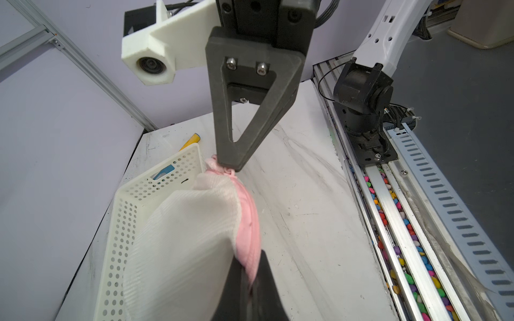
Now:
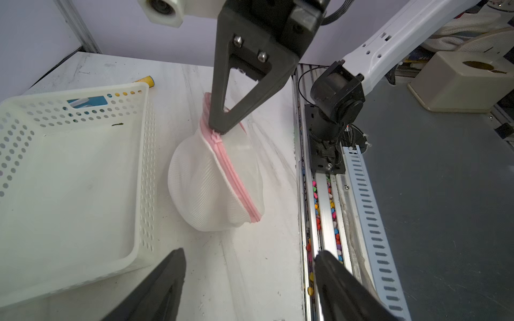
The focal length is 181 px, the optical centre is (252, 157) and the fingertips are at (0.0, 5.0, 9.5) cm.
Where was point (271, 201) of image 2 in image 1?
[327, 208]
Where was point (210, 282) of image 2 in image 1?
[294, 296]
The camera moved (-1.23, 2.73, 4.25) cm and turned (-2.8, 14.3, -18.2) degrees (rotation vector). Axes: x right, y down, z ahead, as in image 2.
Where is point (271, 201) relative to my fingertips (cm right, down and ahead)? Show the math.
Same point in image 1: (327, 208)
Lens distortion: small
Without the rotation = (327, 208) rotated by (2.8, -14.3, 18.2) degrees = (262, 209)
Disparity in x = 262 − 271 = -9 px, too small to triangulate
Estimated depth ≈ 34.4 cm
Right of the camera ≈ 3.5 cm
Down from the camera ≈ 7.7 cm
From the fingertips = (right, down, depth) − fingertips = (3.5, 7.7, 34.4) − (0.0, 5.0, 9.5) = (3.5, 2.7, 24.9) cm
Would the fingertips close on that exact spot? no
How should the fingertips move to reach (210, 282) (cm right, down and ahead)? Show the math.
Same point in image 1: (294, 296)
Lens distortion: small
Without the rotation = (294, 296) rotated by (2.8, -14.3, 18.2) degrees = (206, 282)
Disparity in x = 206 − 210 = -4 px, too small to triangulate
Estimated depth ≈ 26.6 cm
Right of the camera ≈ -6.2 cm
Down from the camera ≈ 17.2 cm
From the fingertips = (right, down, depth) − fingertips = (-6.2, 17.2, 26.6) − (0.0, 5.0, 9.5) = (-6.2, 12.2, 17.1) cm
Would the fingertips close on that exact spot? no
